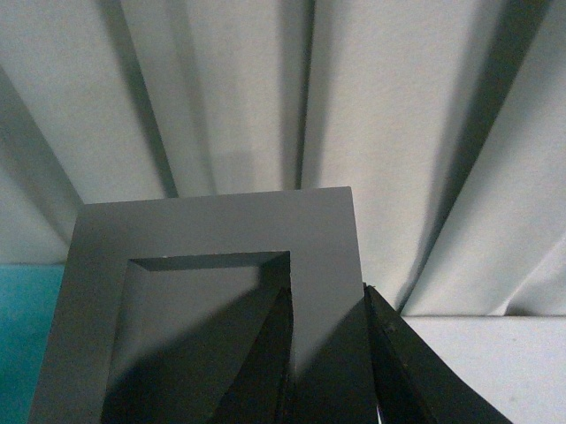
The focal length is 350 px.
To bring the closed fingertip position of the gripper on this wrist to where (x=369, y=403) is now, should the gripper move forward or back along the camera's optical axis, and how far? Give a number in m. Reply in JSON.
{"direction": "back", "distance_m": 0.020}

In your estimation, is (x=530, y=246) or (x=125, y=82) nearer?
(x=125, y=82)

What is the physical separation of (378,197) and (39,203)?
27.1cm

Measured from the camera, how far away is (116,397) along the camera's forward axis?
0.091 meters

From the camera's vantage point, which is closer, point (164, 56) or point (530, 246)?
point (164, 56)

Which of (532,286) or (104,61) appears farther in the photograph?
(532,286)

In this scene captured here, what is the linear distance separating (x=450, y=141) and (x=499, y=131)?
2.9cm

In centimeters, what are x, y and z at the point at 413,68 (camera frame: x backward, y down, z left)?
(-19.0, -8.0, -7.1)

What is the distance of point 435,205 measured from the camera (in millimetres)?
267

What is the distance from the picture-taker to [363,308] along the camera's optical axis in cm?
8.9

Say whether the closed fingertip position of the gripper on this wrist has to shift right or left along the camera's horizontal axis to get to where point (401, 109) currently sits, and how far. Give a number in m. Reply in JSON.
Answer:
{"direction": "right", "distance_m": 0.061}

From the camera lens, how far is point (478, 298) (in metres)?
0.337

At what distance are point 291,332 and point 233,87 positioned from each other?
14.1 cm

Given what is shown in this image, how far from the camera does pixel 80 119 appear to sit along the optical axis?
201 mm

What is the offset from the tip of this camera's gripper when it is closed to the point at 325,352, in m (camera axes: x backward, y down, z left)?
(0.015, 0.011, -0.002)

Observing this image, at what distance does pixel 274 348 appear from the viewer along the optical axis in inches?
2.94

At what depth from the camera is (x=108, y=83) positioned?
7.68 inches

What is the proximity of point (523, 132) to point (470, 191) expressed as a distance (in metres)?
0.052

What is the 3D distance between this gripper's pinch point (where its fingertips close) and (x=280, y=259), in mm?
13

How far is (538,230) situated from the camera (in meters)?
0.257

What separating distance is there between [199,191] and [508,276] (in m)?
0.270

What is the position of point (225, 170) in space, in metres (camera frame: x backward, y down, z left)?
(-0.225, -0.029, 0.037)

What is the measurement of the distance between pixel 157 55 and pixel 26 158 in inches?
6.23

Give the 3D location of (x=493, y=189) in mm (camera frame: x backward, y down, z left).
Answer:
(-233, -18, -140)

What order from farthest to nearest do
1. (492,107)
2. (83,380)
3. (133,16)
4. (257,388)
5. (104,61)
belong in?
(492,107)
(104,61)
(133,16)
(83,380)
(257,388)

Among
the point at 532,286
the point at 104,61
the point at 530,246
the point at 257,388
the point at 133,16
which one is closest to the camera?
the point at 257,388

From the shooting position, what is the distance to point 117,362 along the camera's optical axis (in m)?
0.093
